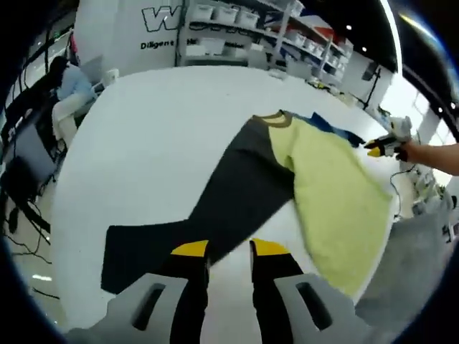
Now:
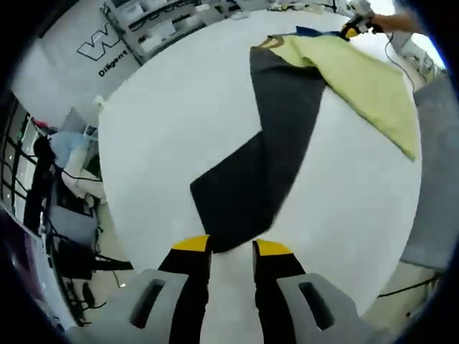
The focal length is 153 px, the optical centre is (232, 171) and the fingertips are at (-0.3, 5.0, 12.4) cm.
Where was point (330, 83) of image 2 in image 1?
[296, 198]
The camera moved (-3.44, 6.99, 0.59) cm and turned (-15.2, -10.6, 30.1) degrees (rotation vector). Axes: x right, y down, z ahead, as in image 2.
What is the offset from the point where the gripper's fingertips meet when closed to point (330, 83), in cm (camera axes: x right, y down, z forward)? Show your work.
Match in image 1: (296, 198)
Lens distortion: too large to triangulate
Depth ≈ 18.1 cm
Right of the camera ≈ 16.1 cm
Down from the camera ≈ -14.5 cm
Offset = (right, down, depth) - fingertips = (16.1, -14.5, 18.1) - (-0.3, 5.0, 12.4) = (16.4, -19.5, 5.7) cm
If I closed now, would that point be between the fingertips? no
